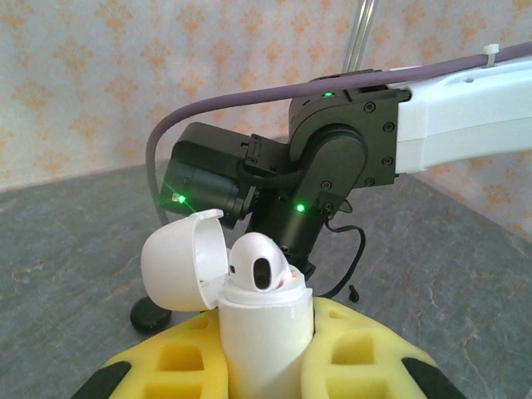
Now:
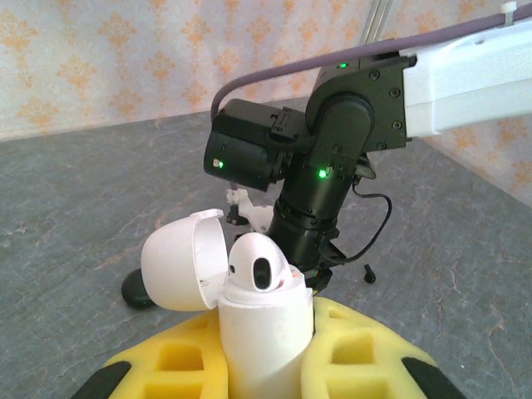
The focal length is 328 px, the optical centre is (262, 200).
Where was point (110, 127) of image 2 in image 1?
[115, 171]
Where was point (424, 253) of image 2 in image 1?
[404, 272]
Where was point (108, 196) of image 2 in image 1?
[115, 234]
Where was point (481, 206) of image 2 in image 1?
[457, 227]
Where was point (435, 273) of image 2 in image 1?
[415, 291]
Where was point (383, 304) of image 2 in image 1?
hidden
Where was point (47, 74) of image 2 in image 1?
[60, 128]
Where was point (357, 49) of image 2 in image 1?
moved
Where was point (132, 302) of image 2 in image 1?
[140, 327]
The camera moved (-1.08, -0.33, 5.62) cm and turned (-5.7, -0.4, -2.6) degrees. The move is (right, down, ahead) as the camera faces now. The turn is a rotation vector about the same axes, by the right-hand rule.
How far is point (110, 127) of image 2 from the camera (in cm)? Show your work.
Match in image 1: (115, 171)
Lens distortion: small
With the camera's turn undone = (115, 171) rotated by (5.7, 0.4, 2.6) degrees = (118, 131)
Parallax in x = 118 - 110 = 8 px, too small to triangulate
Depth ≈ 61.0 cm
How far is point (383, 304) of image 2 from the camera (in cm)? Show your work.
Match in image 1: hidden, so can't triangulate
Depth ≈ 41.3 cm
